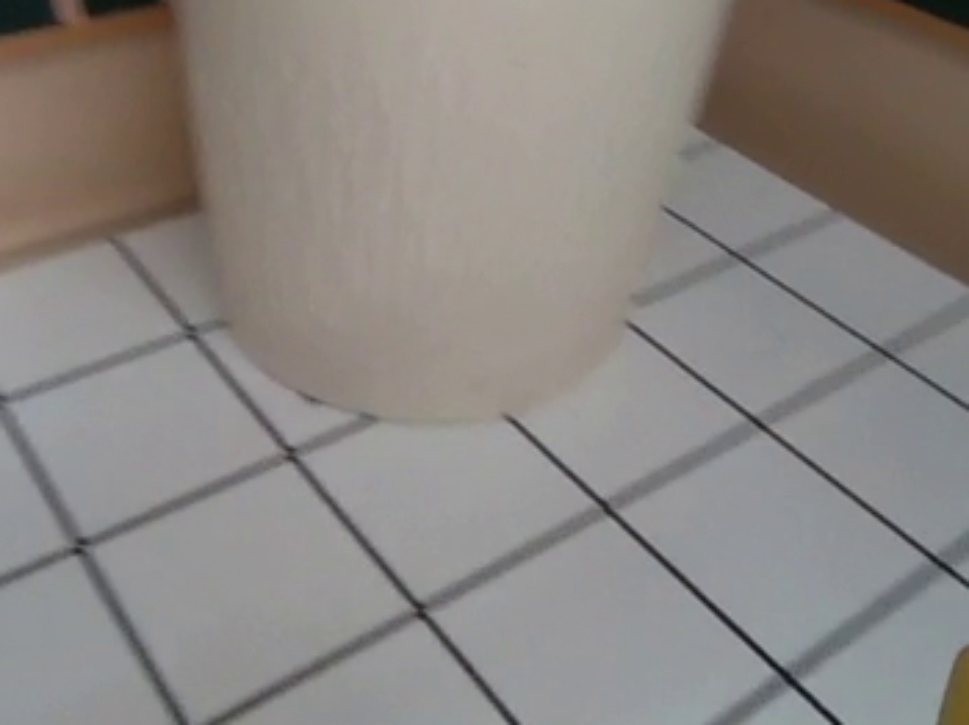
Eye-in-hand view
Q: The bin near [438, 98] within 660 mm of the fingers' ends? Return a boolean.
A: true
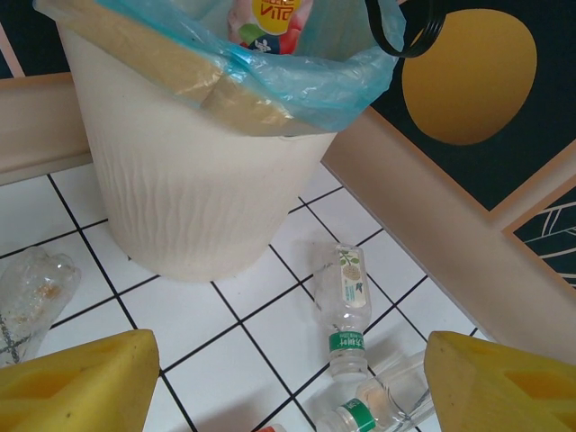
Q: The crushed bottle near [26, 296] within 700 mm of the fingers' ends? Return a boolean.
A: true
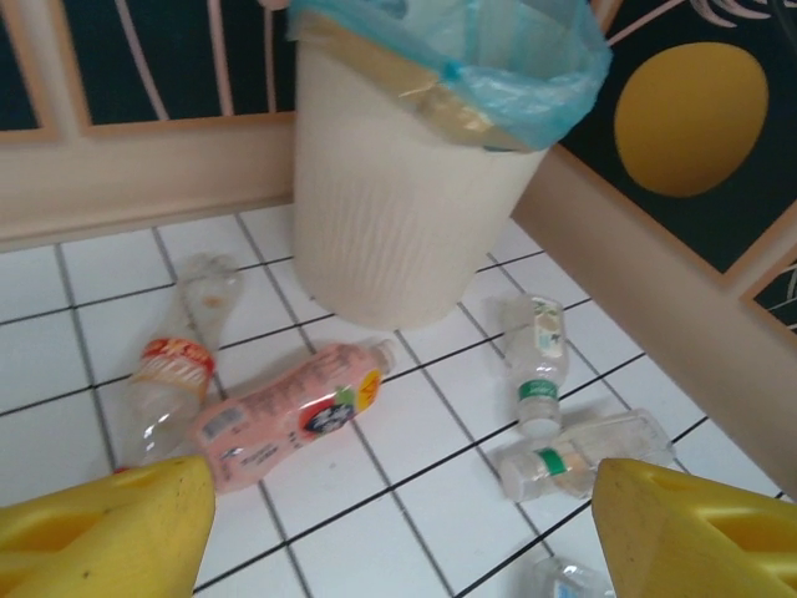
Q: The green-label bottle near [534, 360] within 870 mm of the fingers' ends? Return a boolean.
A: true
